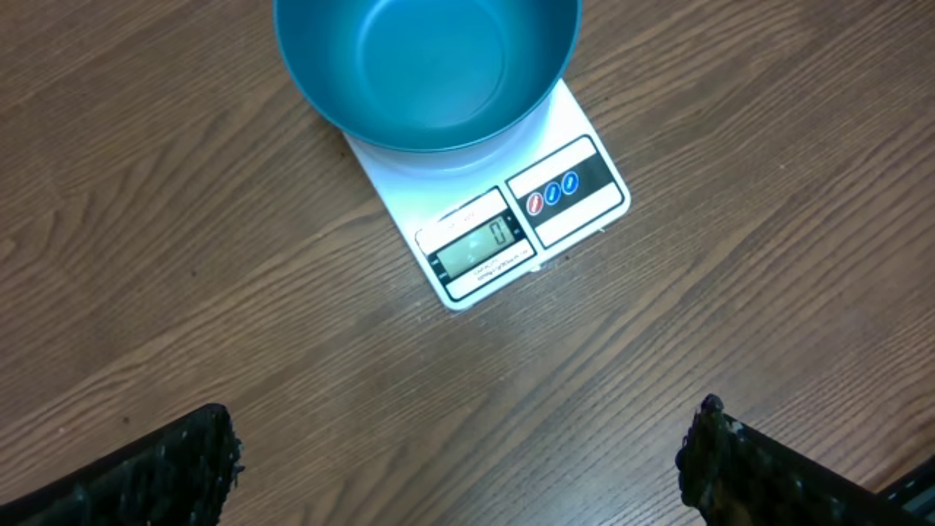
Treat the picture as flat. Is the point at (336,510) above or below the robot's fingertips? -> below
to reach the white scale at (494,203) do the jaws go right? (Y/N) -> Y
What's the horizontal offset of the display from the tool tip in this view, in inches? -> right: 0.6 inches
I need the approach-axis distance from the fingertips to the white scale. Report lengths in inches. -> about 9.6 inches
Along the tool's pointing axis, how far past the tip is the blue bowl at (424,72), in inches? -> about 10.8 inches
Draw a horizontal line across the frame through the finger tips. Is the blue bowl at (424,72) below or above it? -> above
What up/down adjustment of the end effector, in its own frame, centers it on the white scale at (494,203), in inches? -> down: 1.4 inches
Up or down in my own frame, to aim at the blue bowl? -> up
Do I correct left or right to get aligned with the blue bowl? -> left
